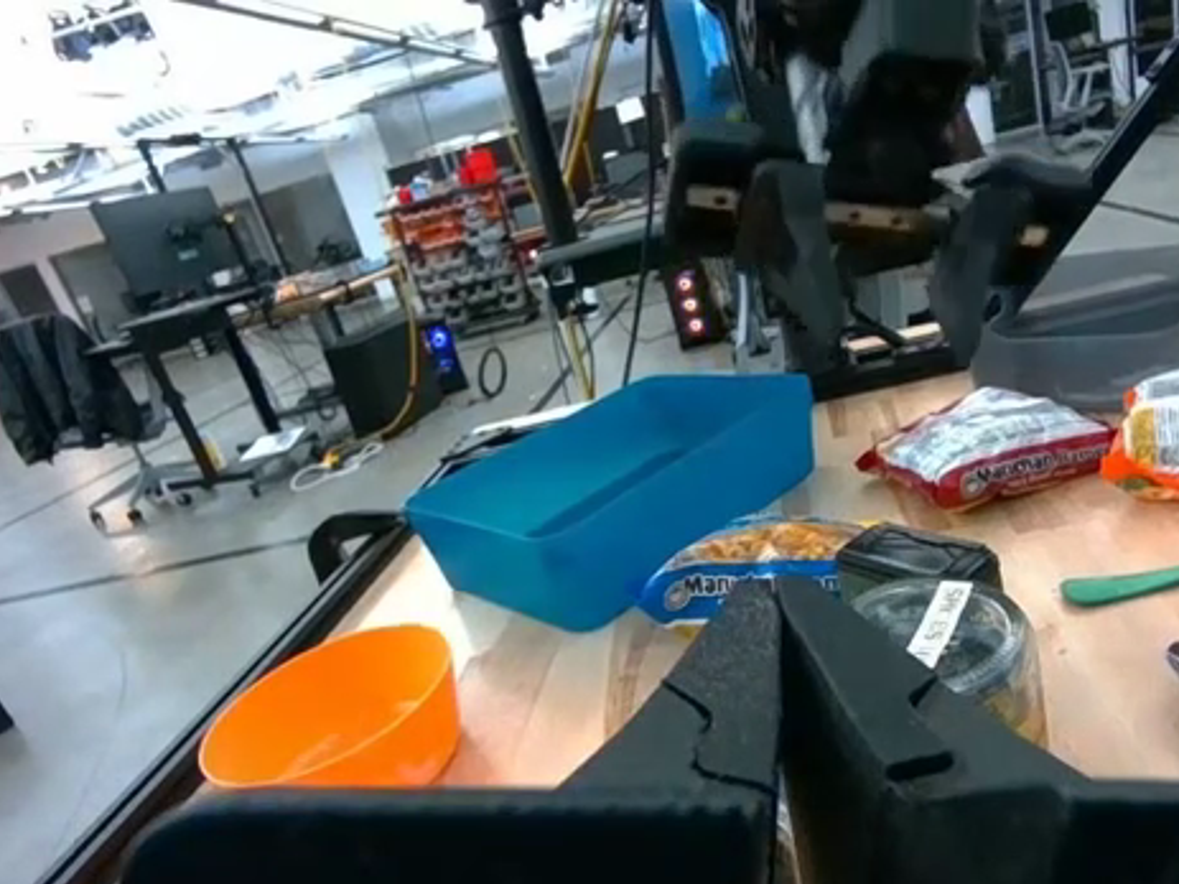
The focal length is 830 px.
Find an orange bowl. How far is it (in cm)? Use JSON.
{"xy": [342, 722], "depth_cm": 43.7}
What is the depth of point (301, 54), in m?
4.480
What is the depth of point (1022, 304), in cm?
69.4
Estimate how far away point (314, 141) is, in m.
4.698
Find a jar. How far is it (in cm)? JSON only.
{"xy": [976, 648], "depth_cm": 20.5}
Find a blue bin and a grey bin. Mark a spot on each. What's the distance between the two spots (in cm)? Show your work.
Blue bin: at (586, 531), depth ≈ 46.3 cm
Grey bin: at (1157, 289), depth ≈ 64.4 cm
Difference in the image plane ≈ 46.0 cm
Depth difference = 64.4 - 46.3 = 18.1 cm
Straight-line distance = √(difference in the image plane² + depth difference²) = √(46.0² + 18.1²) = 49.4 cm
